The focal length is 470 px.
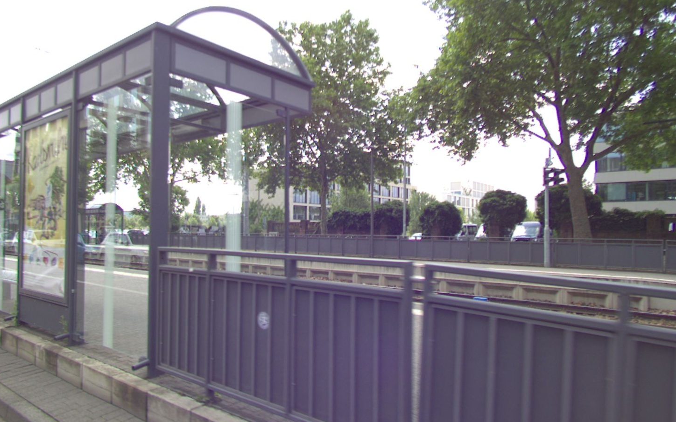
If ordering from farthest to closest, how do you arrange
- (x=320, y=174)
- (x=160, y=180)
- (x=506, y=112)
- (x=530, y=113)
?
1. (x=320, y=174)
2. (x=530, y=113)
3. (x=506, y=112)
4. (x=160, y=180)

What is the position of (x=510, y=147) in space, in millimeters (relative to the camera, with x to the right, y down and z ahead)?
(11632, -4186, 32715)

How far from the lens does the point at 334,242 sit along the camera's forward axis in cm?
4112

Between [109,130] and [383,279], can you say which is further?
[383,279]

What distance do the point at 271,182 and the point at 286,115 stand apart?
2887 cm

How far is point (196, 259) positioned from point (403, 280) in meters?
10.3

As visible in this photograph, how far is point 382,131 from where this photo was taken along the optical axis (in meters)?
30.8

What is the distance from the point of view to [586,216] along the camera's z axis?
23.6 meters

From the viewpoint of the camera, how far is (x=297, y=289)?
44.2 ft

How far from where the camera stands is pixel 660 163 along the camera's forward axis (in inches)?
1200

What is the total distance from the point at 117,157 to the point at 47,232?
143 centimetres

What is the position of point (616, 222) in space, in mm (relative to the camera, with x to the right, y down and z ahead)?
(17486, 725, 30830)

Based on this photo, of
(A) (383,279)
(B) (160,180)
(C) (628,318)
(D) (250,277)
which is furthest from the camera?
(D) (250,277)

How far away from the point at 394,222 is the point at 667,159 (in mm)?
19081

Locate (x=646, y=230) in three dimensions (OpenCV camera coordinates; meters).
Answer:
(18.76, 1.14, 29.97)

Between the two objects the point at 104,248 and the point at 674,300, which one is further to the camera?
the point at 674,300

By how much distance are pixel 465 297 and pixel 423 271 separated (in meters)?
1.94

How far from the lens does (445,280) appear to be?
13.3 meters

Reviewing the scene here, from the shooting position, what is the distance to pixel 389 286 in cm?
1438

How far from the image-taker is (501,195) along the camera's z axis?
35480mm

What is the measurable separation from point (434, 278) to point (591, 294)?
388cm

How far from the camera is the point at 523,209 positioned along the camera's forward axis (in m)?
35.3

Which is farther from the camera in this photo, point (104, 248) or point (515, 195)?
point (515, 195)
